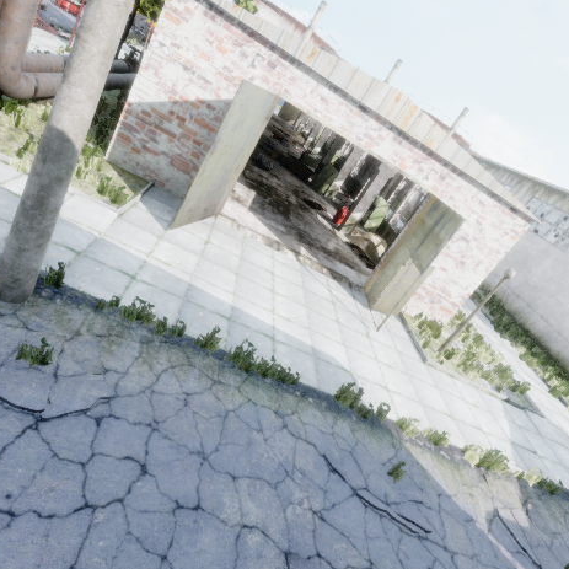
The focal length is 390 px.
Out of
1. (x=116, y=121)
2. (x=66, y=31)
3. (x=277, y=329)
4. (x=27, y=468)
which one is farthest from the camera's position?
(x=66, y=31)

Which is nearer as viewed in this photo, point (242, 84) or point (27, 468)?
point (27, 468)

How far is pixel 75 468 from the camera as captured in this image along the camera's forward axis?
4.38 meters

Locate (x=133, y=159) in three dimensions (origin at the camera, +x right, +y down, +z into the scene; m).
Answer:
(-4.31, -3.63, 11.31)

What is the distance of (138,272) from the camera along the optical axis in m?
7.76

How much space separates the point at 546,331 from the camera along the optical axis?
21.3 meters

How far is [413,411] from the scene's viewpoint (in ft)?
29.2

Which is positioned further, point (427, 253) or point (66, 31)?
point (66, 31)

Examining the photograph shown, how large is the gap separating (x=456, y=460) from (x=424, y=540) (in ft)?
8.59

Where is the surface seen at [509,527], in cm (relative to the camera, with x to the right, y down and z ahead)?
(408, 438, 719)

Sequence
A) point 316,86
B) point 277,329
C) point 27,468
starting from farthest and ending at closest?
point 316,86 → point 277,329 → point 27,468

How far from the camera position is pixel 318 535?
5215mm

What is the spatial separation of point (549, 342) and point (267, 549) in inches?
858

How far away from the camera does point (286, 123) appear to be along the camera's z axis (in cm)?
5276

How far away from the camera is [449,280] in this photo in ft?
44.4

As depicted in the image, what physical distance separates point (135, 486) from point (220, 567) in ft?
4.07

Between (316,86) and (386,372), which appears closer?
(386,372)

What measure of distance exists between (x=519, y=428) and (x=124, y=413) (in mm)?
10756

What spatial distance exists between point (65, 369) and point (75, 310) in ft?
3.56

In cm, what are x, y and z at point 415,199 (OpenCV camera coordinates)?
(1430, -925, 4144)

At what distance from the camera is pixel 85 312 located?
20.4 feet

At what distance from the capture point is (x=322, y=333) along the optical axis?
9.63 meters

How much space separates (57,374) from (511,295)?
26.0 m
